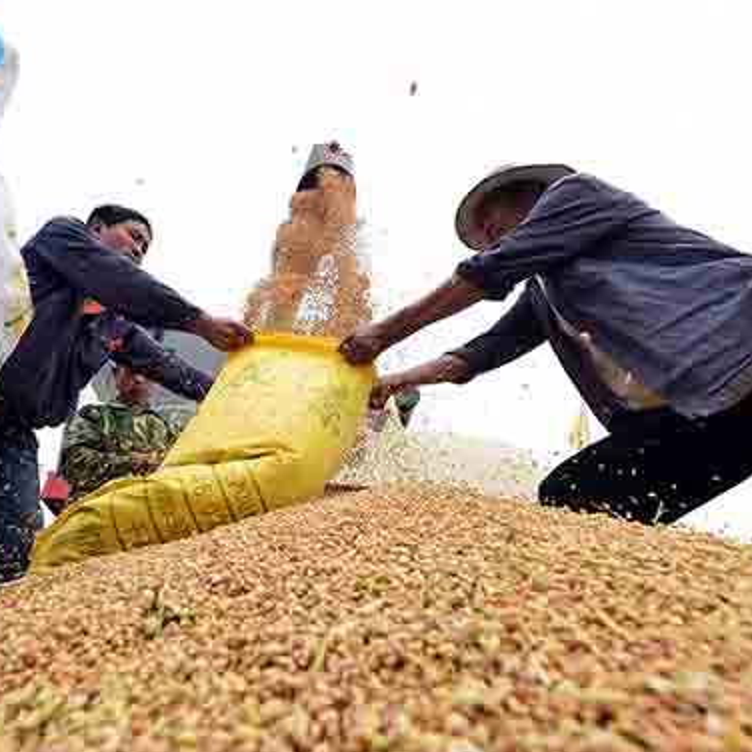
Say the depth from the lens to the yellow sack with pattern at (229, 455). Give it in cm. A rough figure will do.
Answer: 162 cm
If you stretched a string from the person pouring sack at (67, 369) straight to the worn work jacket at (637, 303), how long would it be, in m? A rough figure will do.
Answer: 1.52 m
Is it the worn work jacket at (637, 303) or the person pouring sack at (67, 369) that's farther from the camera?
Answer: the person pouring sack
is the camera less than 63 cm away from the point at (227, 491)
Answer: no
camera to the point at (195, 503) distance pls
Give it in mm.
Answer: 1513 mm
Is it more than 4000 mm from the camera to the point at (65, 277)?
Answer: no
